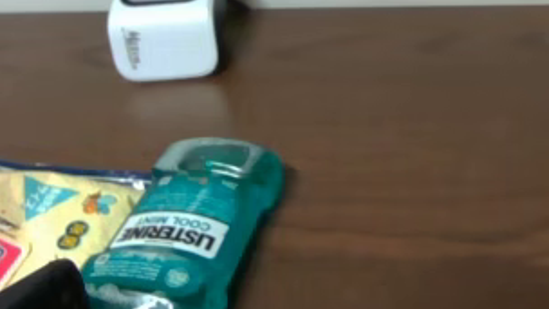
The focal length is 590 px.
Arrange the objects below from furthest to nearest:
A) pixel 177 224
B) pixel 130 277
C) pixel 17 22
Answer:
pixel 17 22, pixel 177 224, pixel 130 277

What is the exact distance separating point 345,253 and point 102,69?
32.7 cm

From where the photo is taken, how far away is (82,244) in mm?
328

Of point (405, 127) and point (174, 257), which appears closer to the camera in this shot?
point (174, 257)

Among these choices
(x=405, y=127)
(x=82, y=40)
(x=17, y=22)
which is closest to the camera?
(x=405, y=127)

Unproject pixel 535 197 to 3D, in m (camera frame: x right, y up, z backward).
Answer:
(0.159, -0.027, -0.342)

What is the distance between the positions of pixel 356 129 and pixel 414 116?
4.5 centimetres

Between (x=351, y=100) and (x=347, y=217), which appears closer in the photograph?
(x=347, y=217)

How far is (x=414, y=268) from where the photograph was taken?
1.036 feet

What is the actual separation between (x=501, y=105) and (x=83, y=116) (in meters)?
0.33

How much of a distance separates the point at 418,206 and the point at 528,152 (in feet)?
0.30

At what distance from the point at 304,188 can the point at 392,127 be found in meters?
0.09

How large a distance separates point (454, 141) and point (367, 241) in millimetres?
110

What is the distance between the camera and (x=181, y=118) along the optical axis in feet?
1.55

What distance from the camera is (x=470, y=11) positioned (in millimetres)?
562

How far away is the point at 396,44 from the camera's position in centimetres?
52.5

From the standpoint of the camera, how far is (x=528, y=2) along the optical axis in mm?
548

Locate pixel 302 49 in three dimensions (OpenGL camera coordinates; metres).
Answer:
(0.027, 0.098, -0.542)

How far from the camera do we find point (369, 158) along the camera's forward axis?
39.8 centimetres

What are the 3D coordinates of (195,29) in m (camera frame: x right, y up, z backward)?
(-0.062, 0.101, -0.482)

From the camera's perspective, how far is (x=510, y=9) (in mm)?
555

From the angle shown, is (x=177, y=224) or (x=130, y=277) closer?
(x=130, y=277)

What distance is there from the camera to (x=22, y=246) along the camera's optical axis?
1.066 feet
